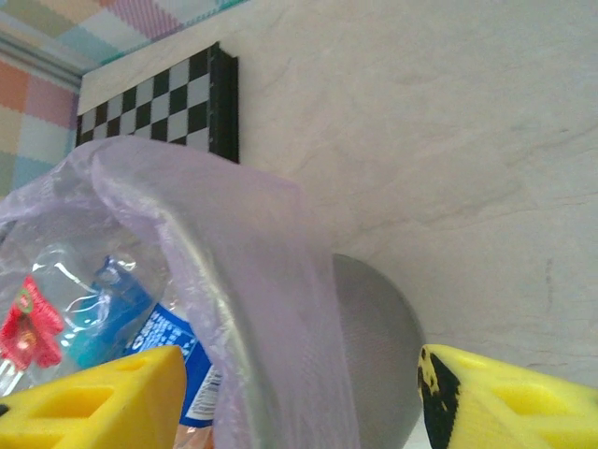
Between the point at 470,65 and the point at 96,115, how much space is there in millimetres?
595

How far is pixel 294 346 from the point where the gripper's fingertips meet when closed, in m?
0.040

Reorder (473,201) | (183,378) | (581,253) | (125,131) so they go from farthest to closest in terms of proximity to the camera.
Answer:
(125,131), (473,201), (581,253), (183,378)

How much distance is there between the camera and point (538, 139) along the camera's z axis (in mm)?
318

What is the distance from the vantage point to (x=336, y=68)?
439mm

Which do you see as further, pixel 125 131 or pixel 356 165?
pixel 125 131

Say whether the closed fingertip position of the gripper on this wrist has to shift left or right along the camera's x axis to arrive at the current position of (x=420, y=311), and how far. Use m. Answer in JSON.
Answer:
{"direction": "right", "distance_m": 0.118}

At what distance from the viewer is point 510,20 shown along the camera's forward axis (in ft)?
1.126

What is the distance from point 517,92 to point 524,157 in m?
0.063

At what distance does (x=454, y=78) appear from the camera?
36.4 centimetres

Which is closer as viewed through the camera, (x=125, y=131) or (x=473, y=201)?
(x=473, y=201)

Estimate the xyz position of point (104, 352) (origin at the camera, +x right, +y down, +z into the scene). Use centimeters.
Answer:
(-9.1, 6.0, 17.4)

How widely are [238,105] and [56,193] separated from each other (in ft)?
1.250

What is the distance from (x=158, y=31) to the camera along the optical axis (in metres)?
0.655

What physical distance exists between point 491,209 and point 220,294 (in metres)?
0.299

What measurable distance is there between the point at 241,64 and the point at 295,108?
130 mm

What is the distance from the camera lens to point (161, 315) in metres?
0.176

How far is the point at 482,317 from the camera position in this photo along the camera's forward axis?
32.1cm

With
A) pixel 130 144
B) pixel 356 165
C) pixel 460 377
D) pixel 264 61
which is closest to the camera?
pixel 460 377

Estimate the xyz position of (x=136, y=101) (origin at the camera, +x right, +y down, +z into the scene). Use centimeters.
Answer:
(-25.1, -19.8, 58.1)

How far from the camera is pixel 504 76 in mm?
340

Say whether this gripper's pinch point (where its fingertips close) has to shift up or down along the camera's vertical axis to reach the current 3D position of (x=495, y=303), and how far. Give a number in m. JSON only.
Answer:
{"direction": "down", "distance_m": 0.033}

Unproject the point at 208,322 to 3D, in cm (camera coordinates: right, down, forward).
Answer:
(-2.5, 2.8, 10.7)

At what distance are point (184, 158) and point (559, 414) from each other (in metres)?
0.144

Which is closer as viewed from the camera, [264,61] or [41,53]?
[264,61]

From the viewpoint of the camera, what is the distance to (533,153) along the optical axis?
318mm

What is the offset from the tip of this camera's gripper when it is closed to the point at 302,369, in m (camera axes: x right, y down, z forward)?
(0.001, 0.016, 0.036)
